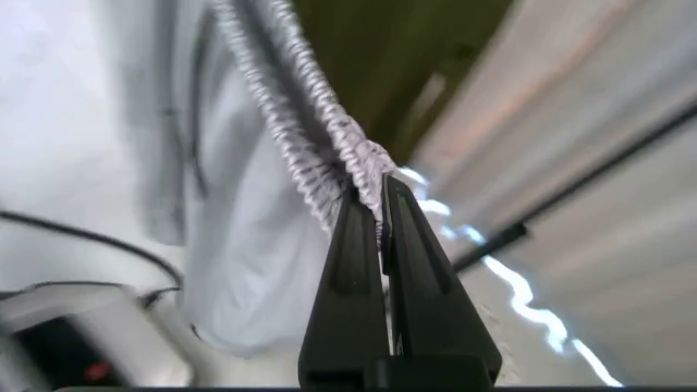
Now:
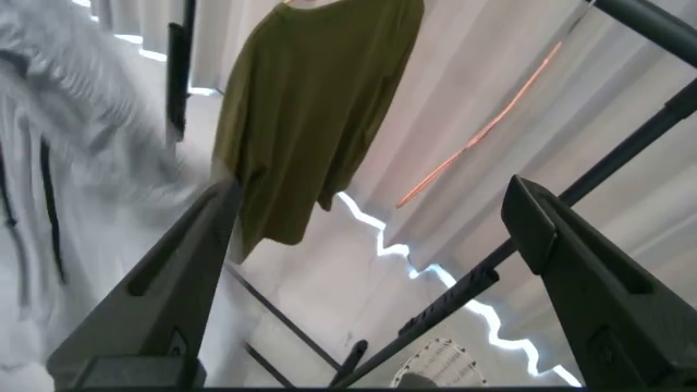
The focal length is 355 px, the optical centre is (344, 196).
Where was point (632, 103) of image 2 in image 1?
out of view
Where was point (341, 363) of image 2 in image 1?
hidden
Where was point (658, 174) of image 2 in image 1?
out of view
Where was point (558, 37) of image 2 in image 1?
out of view
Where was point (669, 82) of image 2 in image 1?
out of view
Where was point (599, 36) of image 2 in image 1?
out of view
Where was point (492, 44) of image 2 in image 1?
out of view
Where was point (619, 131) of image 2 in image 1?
out of view
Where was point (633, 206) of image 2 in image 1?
out of view
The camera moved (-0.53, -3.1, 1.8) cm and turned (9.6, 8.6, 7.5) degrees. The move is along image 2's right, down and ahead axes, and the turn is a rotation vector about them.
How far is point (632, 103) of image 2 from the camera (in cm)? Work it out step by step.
Same point in image 1: out of view, so can't triangulate
Depth: about 87.8 cm
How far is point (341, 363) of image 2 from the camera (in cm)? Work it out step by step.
Same point in image 1: hidden, so can't triangulate
Depth: about 111.4 cm
